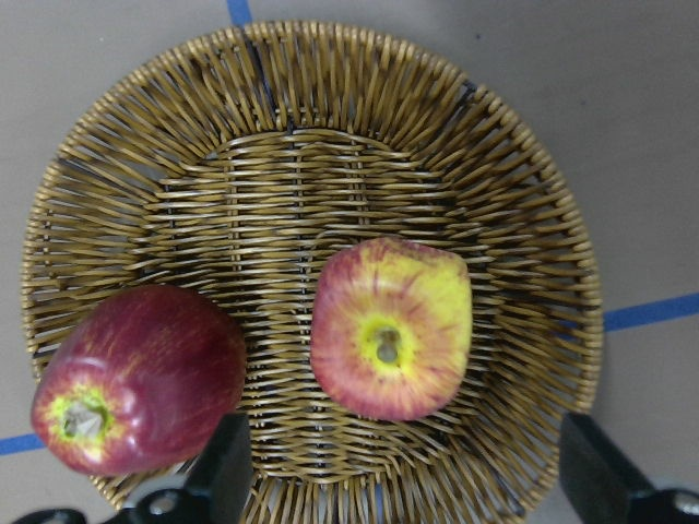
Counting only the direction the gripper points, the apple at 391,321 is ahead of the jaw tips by 21 millimeters.
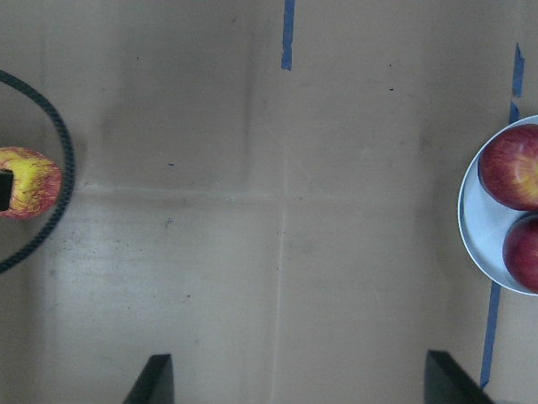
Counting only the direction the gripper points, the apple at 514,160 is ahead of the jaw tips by 205 millimeters.
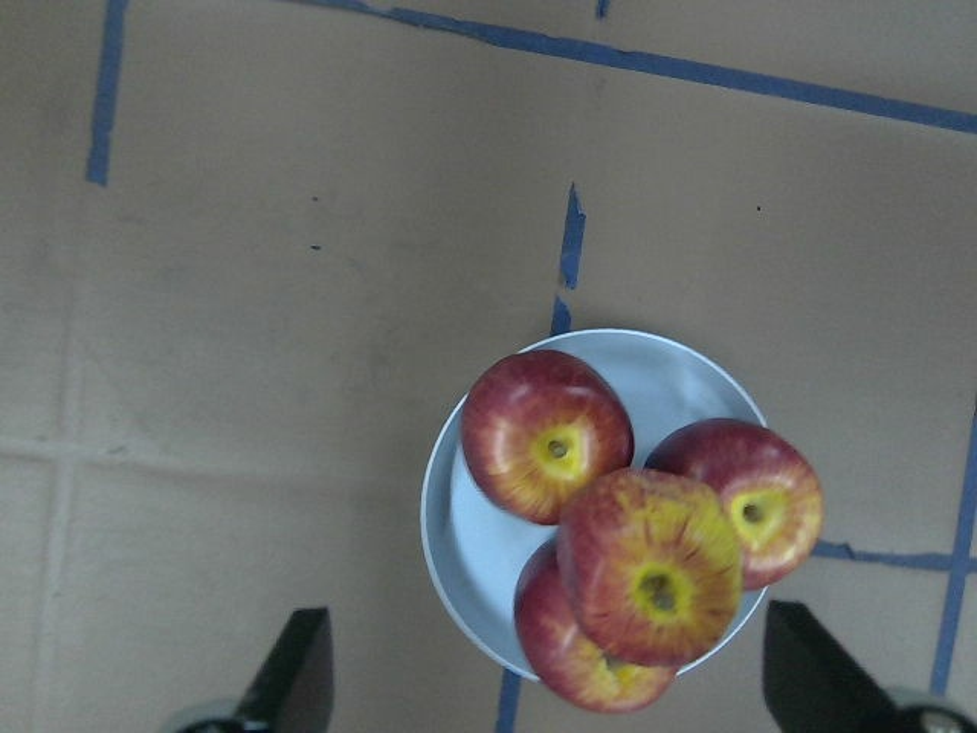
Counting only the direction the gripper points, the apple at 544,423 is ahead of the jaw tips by 129 millimeters.
